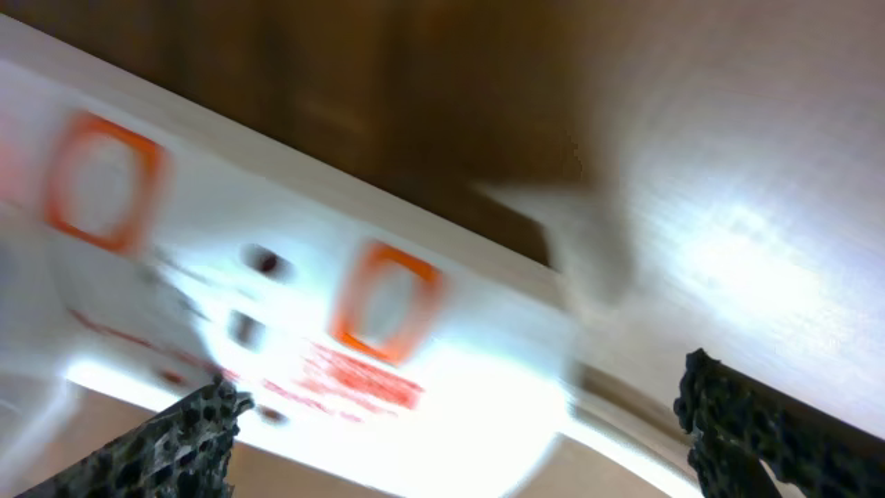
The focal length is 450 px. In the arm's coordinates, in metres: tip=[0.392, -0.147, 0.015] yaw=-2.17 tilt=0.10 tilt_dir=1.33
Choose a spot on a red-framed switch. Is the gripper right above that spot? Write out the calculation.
Red-framed switch: at (387, 299)
Where the gripper would land: (438, 400)
Gap right in the image ≈ -0.010 m
Gap up in the image ≈ 0.026 m
Image right, in the arm's axes = (cos(yaw), sin(yaw)) = (cos(-2.17), sin(-2.17)) = (-0.564, -0.826)
Image up, in the arm's axes = (-sin(yaw), cos(yaw)) = (0.826, -0.564)
Move = gap right × image right + gap up × image up = -0.010 × (-0.564, -0.826) + 0.026 × (0.826, -0.564) = (0.027, -0.006) m
New position = tip + move = (0.392, -0.147) + (0.027, -0.006) = (0.419, -0.153) m
Distance to move = √(0.027² + (-0.006)²) = 0.028 m
Lined up (within 0.02 m)? 0.028 ≥ 0.02, so no
